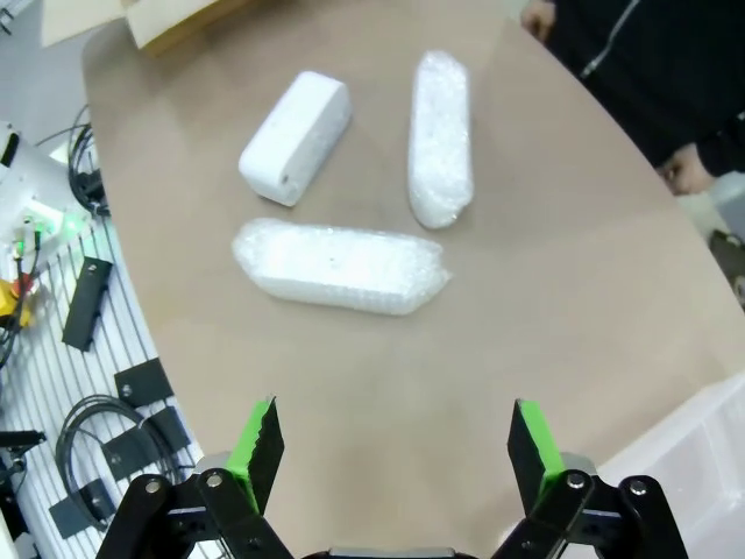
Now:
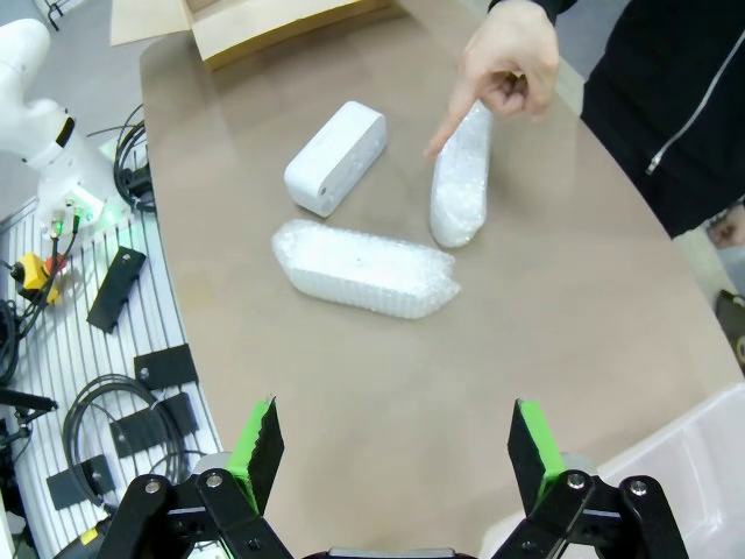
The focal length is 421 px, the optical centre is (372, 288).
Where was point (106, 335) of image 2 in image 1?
[84, 354]
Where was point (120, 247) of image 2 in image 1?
[85, 258]
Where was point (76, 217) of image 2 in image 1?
[36, 232]
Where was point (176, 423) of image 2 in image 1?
[166, 439]
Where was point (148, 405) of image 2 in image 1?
[135, 424]
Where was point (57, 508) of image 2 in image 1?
[64, 537]
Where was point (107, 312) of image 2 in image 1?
[81, 329]
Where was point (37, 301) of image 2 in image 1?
[11, 325]
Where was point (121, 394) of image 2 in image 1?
[108, 414]
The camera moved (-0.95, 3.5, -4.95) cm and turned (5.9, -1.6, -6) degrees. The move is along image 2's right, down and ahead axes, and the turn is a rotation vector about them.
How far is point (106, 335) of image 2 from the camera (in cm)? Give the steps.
In image 1: (84, 354)
Lens distortion: too large to triangulate
Depth by eye ≈ 61.5 cm
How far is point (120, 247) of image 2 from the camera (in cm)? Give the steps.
In image 1: (85, 258)
Lens distortion: too large to triangulate
Depth by eye ≈ 65.3 cm
